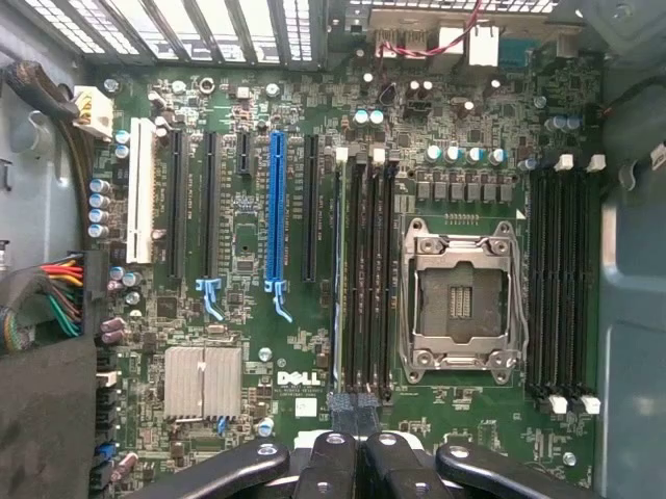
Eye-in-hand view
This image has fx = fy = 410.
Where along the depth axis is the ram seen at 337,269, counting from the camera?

10 inches

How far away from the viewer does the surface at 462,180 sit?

10 inches

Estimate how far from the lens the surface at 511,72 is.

10 inches

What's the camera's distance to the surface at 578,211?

10 inches

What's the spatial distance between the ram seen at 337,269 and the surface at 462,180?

4 inches

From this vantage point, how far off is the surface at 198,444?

10 inches

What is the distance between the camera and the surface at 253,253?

10 inches

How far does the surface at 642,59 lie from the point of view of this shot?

9 inches

